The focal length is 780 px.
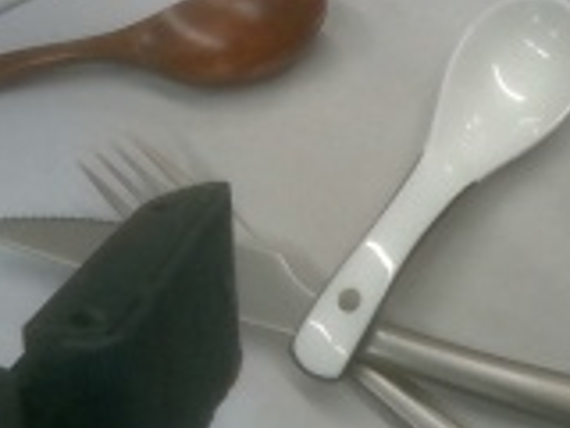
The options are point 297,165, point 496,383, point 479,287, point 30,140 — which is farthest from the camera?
point 30,140

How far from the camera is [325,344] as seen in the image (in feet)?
0.650

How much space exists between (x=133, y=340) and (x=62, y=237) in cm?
17.1

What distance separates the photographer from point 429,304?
21.5cm

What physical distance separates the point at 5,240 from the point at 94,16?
100 mm

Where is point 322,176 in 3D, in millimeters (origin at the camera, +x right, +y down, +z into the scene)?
(12, -12, 242)

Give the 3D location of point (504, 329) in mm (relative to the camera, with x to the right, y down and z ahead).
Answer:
(60, 32, 206)

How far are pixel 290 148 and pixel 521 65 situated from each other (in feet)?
0.253

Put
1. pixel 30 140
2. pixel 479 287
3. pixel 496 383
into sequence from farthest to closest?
pixel 30 140 → pixel 479 287 → pixel 496 383

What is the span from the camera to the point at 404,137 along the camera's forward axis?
0.794 ft

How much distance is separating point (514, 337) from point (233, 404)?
0.078 meters

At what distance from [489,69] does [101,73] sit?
13.6cm

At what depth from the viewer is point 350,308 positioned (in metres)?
0.202

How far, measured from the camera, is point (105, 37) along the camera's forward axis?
27.3 centimetres

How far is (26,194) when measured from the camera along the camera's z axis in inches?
10.41

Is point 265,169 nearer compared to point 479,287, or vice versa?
point 479,287

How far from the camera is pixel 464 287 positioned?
215 mm

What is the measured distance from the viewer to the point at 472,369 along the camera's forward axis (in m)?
0.193

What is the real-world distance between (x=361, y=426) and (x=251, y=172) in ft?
0.287

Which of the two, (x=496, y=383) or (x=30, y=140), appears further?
(x=30, y=140)

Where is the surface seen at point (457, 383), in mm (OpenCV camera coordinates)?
(44, 43, 195)

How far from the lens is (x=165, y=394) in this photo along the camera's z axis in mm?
77

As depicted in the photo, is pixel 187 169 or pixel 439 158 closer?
pixel 439 158
